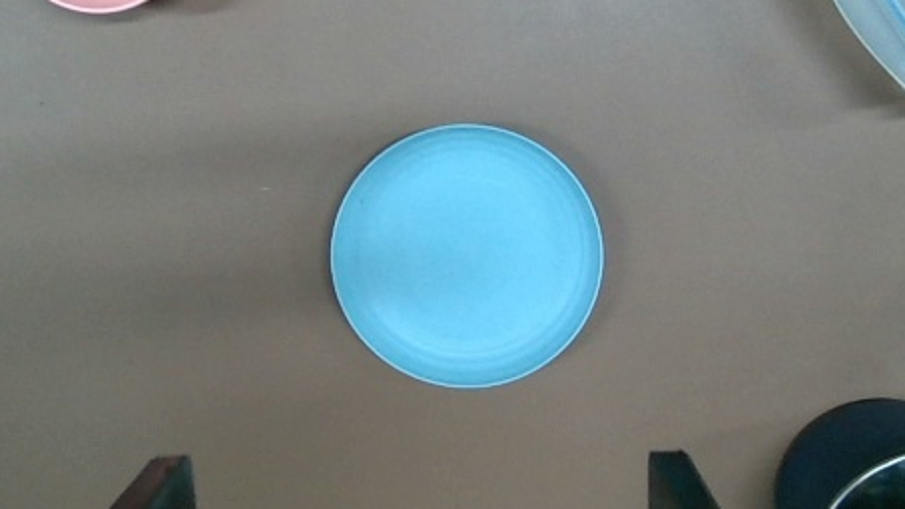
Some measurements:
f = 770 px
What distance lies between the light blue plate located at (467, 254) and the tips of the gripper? 42.6 cm
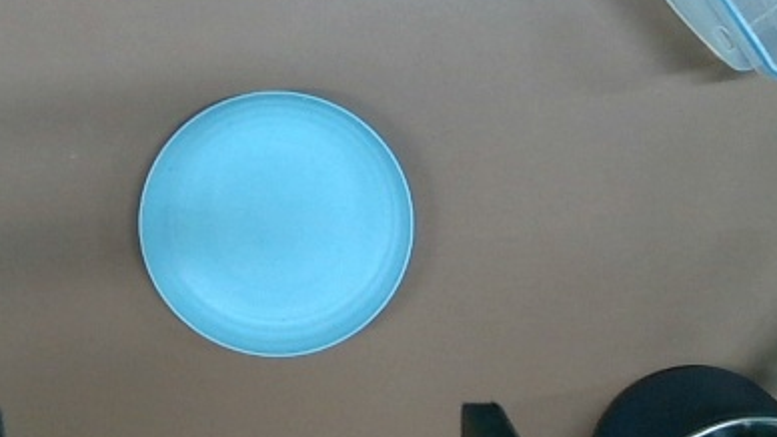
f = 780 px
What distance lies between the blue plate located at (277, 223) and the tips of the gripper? 42.4 cm
